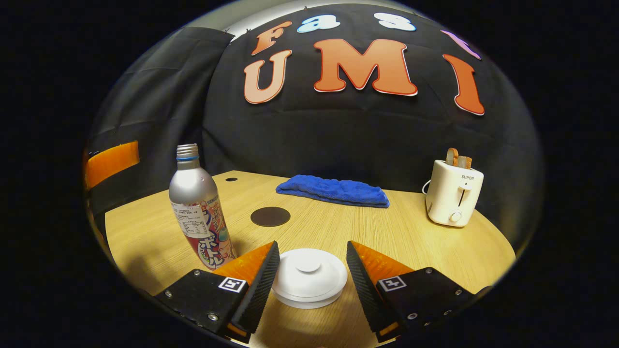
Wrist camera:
What distance is the spot at pixel 302,137 from the camera at? In centimeters, please. Just the number.
59.9
Compute the depth of the spot at pixel 309,278 in camera coordinates. In centimeters, please. Just the number.
11.1
Checking: how far is the spot at pixel 269,111 from my camera right now? In centimeters, please. Just the number.
61.6
Find the distance between the spot at pixel 328,80 and the camera. In centimeters, please. Just the number.
47.5
What's the distance from my viewpoint to the spot at pixel 324,174? In centimeters, please. Just the number.
61.9
Find the real distance, not the image one, between the spot at pixel 328,80 and the spot at pixel 302,137. In centimeters, please. Just the number.
27.8
how far past the spot at pixel 394,167 is the spot at pixel 260,120, depth-wise
In centimeters, please. Just the number.
15.7
